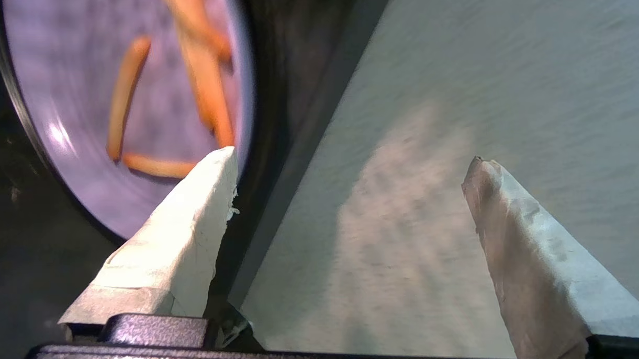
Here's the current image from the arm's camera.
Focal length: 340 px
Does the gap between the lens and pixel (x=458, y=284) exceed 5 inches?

Yep

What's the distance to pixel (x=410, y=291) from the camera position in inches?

Approximately 8.0 inches

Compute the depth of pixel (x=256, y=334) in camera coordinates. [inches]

Approximately 11.8 inches

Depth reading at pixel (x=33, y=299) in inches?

Approximately 10.4 inches

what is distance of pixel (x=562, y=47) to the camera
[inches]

Approximately 5.3 inches

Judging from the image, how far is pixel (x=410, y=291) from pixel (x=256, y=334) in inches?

Approximately 6.5 inches

